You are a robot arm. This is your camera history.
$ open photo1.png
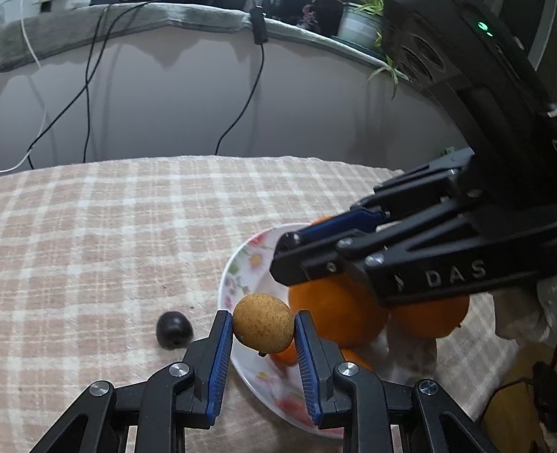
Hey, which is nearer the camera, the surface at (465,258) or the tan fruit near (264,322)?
the surface at (465,258)
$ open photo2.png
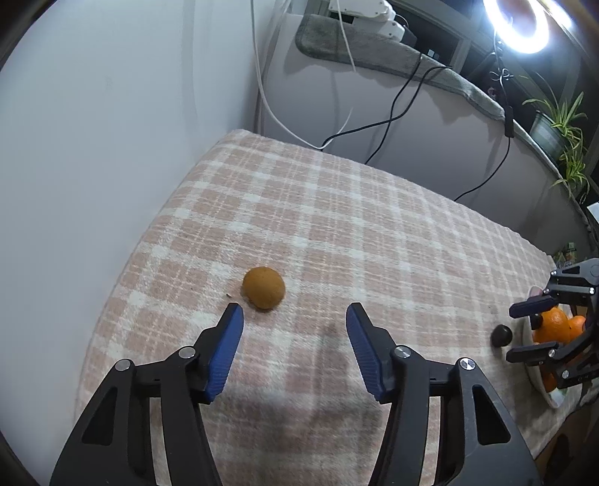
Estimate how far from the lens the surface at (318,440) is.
around 95 mm
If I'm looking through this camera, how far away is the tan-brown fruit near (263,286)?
around 134 mm
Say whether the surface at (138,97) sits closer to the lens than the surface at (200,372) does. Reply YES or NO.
NO
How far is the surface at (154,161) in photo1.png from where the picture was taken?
around 297 mm
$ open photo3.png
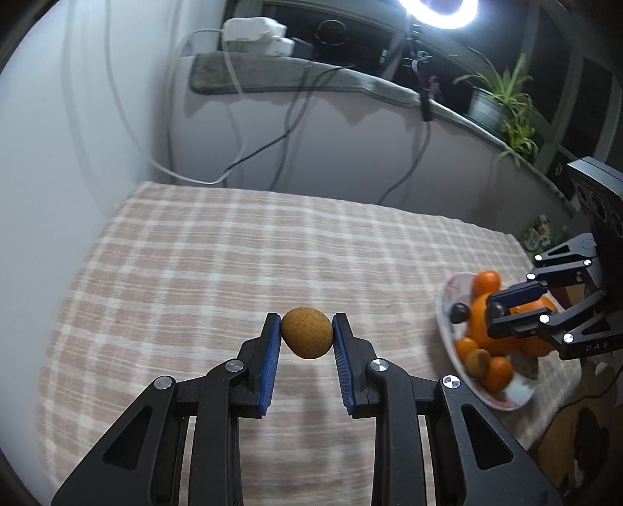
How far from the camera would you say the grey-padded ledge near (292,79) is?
around 329 mm
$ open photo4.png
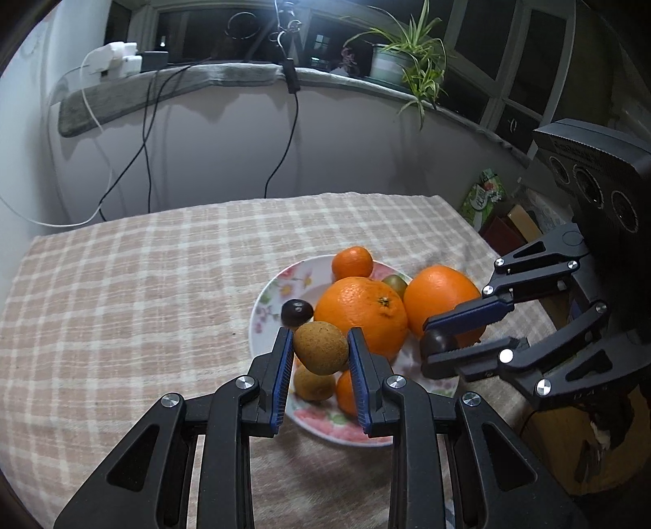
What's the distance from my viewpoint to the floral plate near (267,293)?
around 201 mm
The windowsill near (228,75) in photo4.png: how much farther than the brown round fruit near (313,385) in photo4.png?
around 152 mm
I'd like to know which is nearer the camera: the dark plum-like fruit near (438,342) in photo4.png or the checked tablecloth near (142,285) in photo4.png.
the dark plum-like fruit
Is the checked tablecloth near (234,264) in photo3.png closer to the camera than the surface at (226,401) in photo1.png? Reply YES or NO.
NO
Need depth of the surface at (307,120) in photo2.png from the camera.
around 395 mm
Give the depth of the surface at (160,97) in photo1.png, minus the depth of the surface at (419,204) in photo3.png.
-180 mm
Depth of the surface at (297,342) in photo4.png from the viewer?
around 110 mm
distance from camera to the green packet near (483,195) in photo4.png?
around 711 mm
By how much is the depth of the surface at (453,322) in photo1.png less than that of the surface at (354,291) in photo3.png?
86 mm
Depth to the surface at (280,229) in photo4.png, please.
around 313 mm
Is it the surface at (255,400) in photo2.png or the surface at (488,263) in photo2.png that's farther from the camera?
the surface at (488,263) in photo2.png
